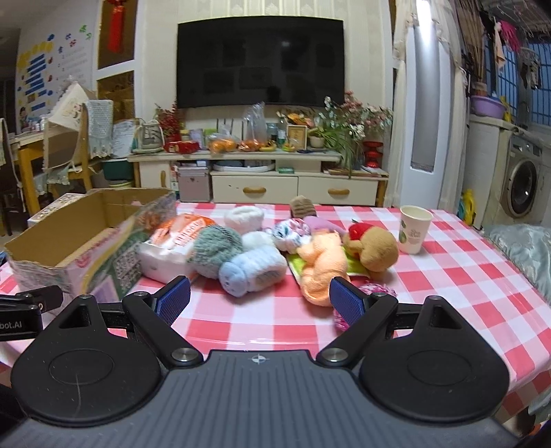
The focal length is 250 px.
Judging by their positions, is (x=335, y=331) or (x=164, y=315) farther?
(x=335, y=331)

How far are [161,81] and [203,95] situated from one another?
0.390 meters

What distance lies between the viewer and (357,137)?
149.4 cm

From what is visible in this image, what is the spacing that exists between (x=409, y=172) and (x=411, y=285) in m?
1.315

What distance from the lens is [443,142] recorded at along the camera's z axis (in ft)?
3.916

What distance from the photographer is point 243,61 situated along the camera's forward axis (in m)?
1.524

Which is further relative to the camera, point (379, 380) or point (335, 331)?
point (335, 331)

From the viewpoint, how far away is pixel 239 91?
63.40 inches

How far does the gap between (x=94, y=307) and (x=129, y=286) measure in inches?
11.69

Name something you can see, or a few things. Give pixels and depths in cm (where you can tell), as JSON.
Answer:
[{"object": "TV cabinet", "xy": [258, 172], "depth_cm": 155.2}, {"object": "paper cup", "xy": [413, 229], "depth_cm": 39.7}, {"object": "grey cushion", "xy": [523, 248]}, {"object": "table", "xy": [448, 276], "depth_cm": 33.8}, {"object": "brown plush toy", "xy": [374, 246], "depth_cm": 32.6}]

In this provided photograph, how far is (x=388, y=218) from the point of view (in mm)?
569

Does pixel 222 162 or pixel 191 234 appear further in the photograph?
pixel 222 162

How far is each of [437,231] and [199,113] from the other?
1.694 metres

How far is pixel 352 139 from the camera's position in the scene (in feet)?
5.011

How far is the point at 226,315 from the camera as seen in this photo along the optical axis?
30.1cm

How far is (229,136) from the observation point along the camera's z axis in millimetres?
1591

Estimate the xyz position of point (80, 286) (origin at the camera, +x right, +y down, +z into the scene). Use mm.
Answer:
(-205, 78, 232)

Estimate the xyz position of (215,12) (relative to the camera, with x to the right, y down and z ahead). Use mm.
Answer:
(-332, -1524, 1430)
